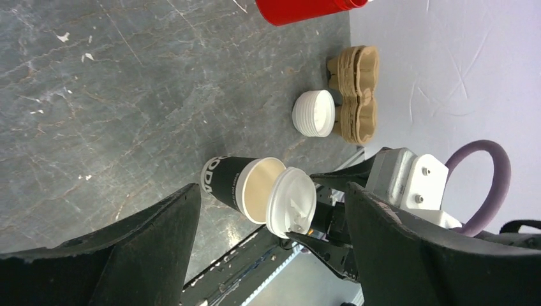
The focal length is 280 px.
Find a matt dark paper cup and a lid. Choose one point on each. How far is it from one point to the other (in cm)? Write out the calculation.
Matt dark paper cup: pixel (237, 178), depth ≈ 34.3 cm
Lid: pixel (291, 199), depth ≈ 31.2 cm
Gap across the image ≈ 6.9 cm
Depth gap = 34.3 − 31.2 = 3.1 cm
Straight-line distance = √(gap across the image² + depth gap²) = √(6.9² + 3.1²) = 7.6 cm
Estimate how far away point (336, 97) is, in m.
0.66
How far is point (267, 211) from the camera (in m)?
0.30
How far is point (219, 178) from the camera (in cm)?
37.0
